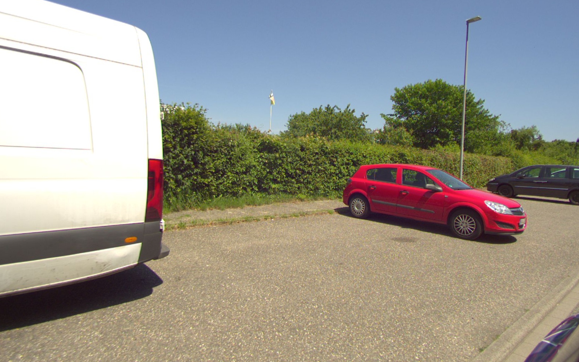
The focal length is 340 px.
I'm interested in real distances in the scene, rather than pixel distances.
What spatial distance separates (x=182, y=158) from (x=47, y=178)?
527 cm

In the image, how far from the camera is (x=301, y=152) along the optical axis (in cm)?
1103

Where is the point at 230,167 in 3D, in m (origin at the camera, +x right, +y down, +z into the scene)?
(-1.61, -0.34, 9.22)

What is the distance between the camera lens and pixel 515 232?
23.0 feet

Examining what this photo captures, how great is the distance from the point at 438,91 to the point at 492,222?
3072 centimetres

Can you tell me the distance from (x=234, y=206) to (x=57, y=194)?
20.6ft

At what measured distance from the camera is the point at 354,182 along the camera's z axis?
366 inches

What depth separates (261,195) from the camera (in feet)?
33.1

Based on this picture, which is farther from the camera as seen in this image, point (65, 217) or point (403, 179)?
point (403, 179)

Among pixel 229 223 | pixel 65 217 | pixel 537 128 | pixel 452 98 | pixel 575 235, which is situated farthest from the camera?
pixel 537 128

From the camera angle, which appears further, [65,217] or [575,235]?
[575,235]

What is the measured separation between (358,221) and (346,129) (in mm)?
20213

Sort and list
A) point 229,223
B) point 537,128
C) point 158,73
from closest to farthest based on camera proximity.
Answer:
point 158,73 < point 229,223 < point 537,128

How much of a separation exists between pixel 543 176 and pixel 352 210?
42.6 ft

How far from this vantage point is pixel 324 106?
30361 millimetres

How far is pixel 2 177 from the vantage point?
2.45 m

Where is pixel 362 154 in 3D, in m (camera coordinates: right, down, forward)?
(2.76, -0.96, 13.08)

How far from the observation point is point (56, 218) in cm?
268

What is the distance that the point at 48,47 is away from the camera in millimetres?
2660

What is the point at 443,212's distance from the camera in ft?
25.1

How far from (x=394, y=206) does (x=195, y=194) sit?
191 inches

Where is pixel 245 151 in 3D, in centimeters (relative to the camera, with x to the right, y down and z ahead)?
(-125, -79, 964)
